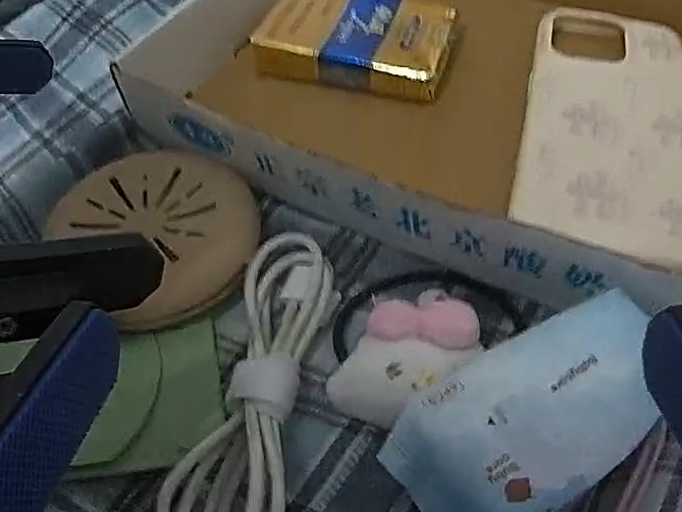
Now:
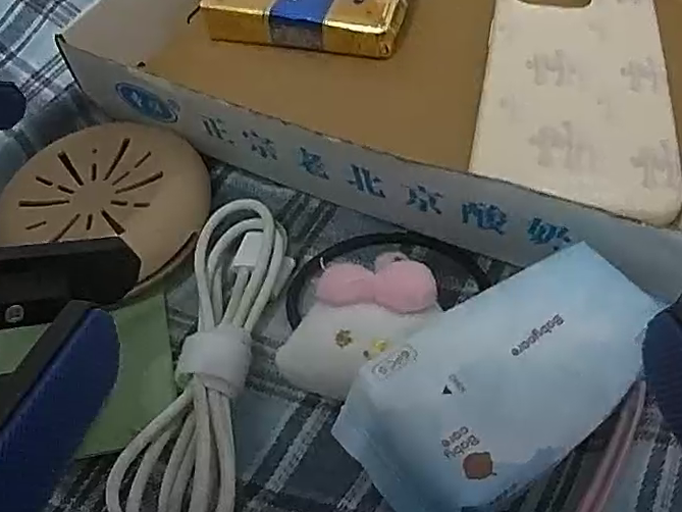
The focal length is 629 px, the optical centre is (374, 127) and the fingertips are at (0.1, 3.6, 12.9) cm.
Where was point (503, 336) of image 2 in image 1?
[543, 373]
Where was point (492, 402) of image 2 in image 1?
[532, 433]
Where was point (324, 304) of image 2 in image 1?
[374, 337]
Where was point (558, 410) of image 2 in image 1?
[591, 442]
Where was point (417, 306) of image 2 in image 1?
[460, 342]
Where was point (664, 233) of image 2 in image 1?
out of view
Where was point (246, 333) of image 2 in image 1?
[294, 361]
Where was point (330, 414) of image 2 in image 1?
[373, 440]
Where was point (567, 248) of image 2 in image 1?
[601, 293]
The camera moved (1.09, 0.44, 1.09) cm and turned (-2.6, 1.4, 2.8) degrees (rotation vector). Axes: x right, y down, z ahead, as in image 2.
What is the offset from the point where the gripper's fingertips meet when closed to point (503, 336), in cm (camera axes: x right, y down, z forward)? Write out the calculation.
Same point in image 1: (543, 373)
Lens distortion: too large to triangulate
Depth ≈ 12.7 cm
Right of the camera ≈ 2.8 cm
Down from the camera ≈ 4.5 cm
Offset = (right, down, depth) − fingertips = (2.8, 4.5, 12.7) − (0.1, 3.6, 12.9) = (2.7, 0.9, -0.2) cm
Between the fingers? maybe
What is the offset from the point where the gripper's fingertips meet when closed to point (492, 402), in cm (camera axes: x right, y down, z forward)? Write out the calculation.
Same point in image 1: (532, 433)
Lens distortion: too large to triangulate
Depth ≈ 11.7 cm
Right of the camera ≈ 2.4 cm
Down from the camera ≈ 5.6 cm
Offset = (right, down, depth) − fingertips = (2.4, 5.6, 11.7) − (0.1, 3.6, 12.9) = (2.3, 2.0, -1.2) cm
Between the fingers? maybe
